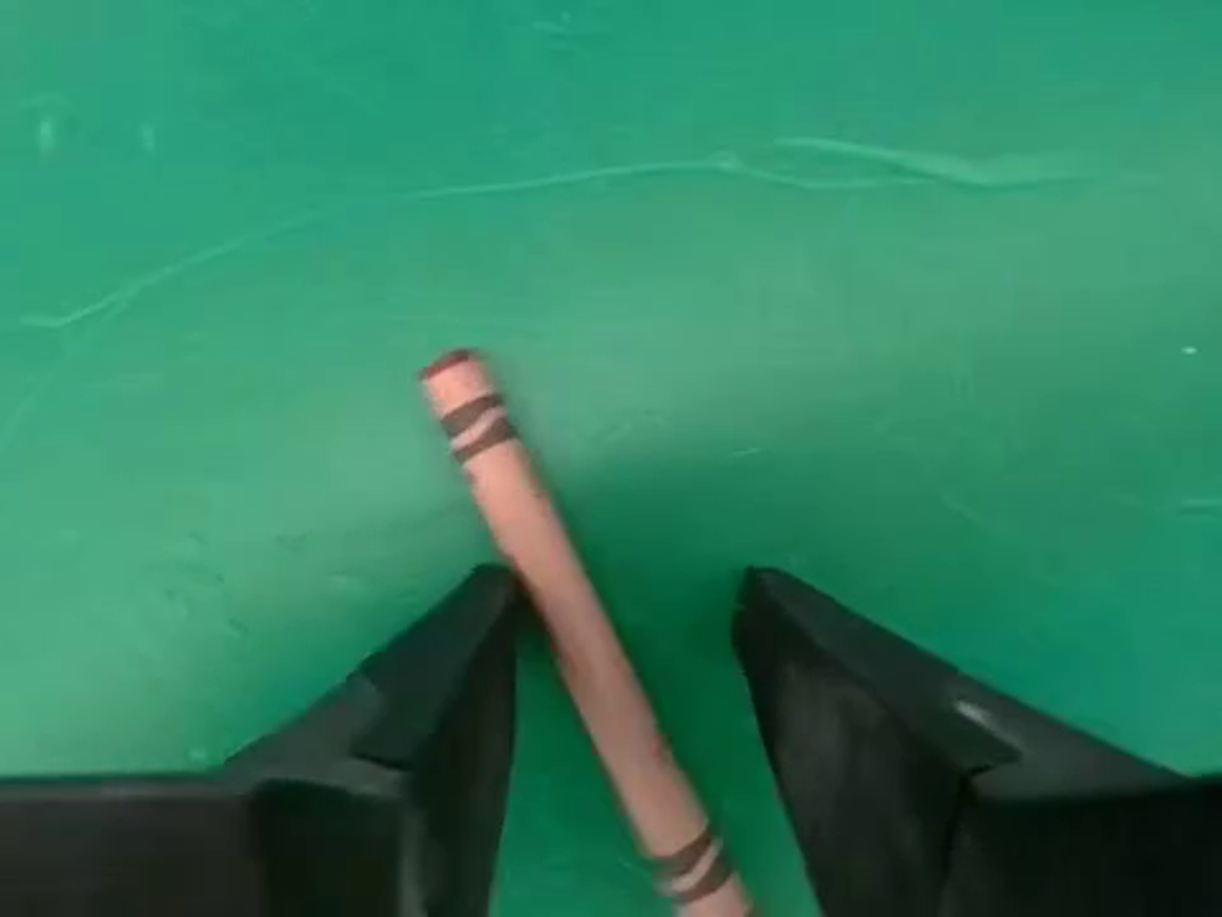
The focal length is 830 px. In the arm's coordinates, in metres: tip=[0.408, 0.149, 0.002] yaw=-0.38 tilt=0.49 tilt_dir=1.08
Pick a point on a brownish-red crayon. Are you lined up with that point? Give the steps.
Brownish-red crayon: at (538, 551)
Where the gripper would land: (633, 609)
Error right in the picture ≈ -0.013 m
Error up in the picture ≈ 0.008 m
Picture right, in the arm's axes = (cos(yaw), sin(yaw)) = (cos(-0.38), sin(-0.38)) = (0.929, -0.371)
Picture up, in the arm's axes = (-sin(yaw), cos(yaw)) = (0.371, 0.929)
Move = error right × picture right + error up × picture up = -0.013 × (0.929, -0.371) + 0.008 × (0.371, 0.929) = (-0.009, 0.012) m
Target = tip + move = (0.408, 0.149) + (-0.009, 0.012) = (0.399, 0.161) m
Distance to move = √((-0.009)² + 0.012²) = 0.015 m
Lined up (within 0.02 m)? 0.015 < 0.02, so yes
